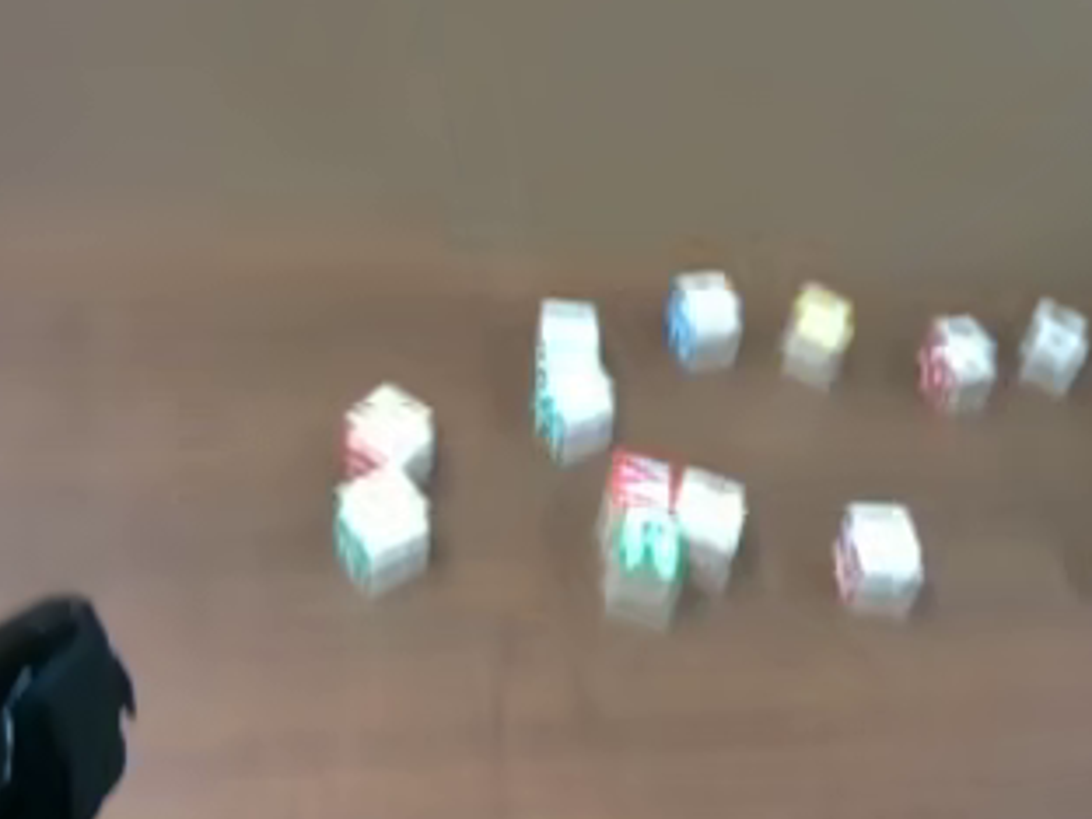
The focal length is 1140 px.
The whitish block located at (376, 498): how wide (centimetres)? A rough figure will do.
4 centimetres
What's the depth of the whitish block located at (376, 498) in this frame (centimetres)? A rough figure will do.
49 centimetres
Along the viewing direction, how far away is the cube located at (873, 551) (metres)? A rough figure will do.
0.53 metres
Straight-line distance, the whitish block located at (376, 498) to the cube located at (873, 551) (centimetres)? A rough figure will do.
23 centimetres
